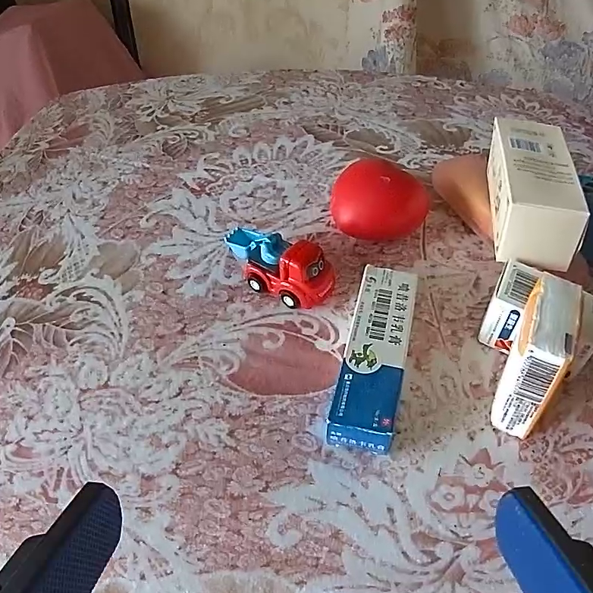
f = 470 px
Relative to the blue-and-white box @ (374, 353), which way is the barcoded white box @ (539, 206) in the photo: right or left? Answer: right
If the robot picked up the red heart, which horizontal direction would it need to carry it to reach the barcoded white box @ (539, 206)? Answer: right
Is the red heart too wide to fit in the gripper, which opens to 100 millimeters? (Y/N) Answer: N
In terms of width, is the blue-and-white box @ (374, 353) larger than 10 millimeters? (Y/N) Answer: Y
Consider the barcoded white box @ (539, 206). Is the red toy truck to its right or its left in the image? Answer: left
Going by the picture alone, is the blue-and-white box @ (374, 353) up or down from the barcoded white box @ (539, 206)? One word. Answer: down
